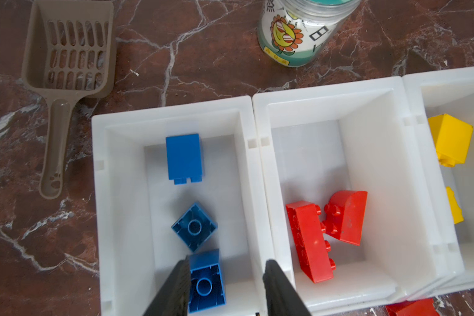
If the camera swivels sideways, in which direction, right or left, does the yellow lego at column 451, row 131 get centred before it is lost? right
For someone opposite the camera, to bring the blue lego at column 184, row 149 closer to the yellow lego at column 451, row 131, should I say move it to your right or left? left
